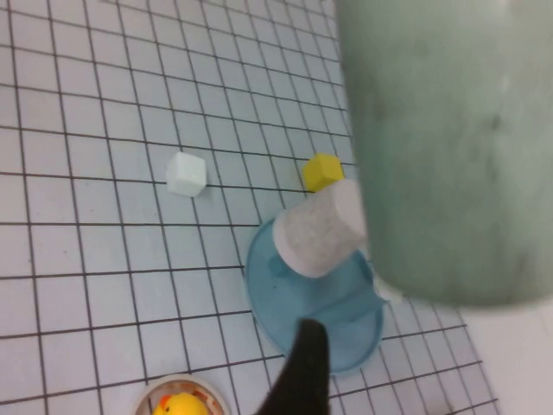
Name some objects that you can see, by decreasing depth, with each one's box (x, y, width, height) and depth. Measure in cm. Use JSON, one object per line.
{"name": "yellow cube", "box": [302, 153, 42, 39], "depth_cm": 62.0}
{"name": "white cube", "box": [166, 152, 41, 45], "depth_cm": 52.7}
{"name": "blue plate", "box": [245, 220, 140, 154], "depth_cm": 47.9}
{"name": "white cup", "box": [273, 179, 94, 99], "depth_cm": 46.4}
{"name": "small round bowl", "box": [131, 374, 100, 41], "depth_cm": 43.0}

